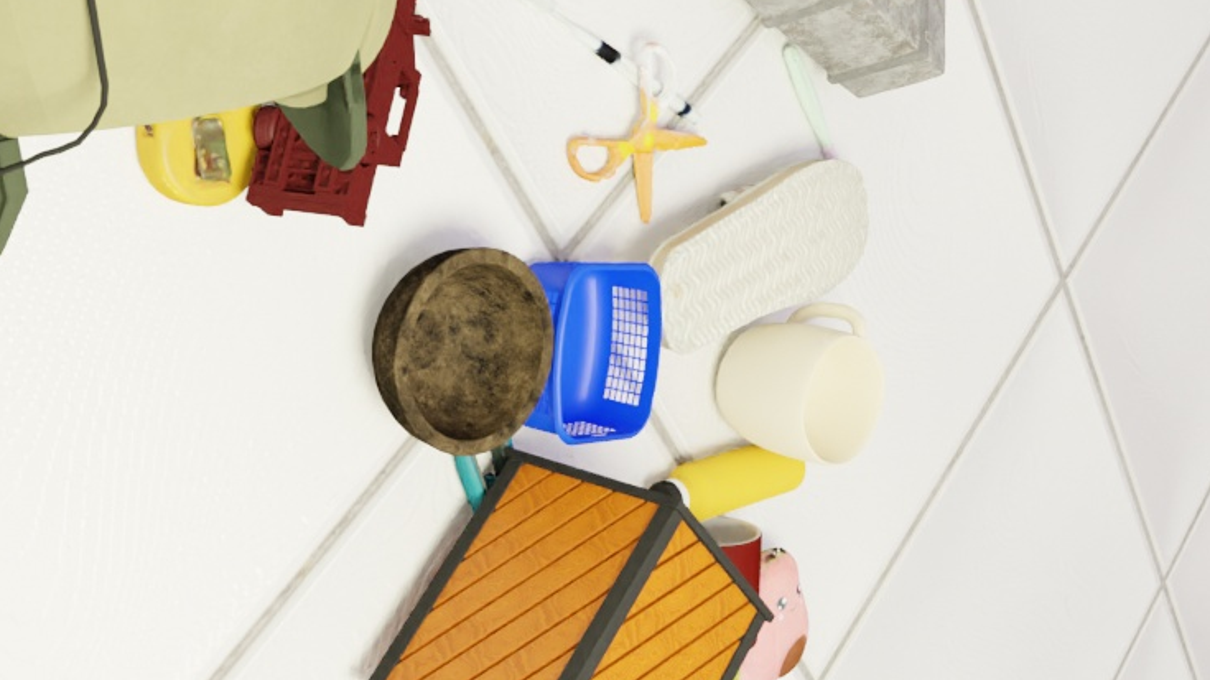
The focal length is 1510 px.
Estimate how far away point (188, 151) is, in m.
0.75
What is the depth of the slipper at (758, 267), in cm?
108.7
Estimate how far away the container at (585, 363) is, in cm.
96.5
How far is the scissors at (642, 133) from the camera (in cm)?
100.3
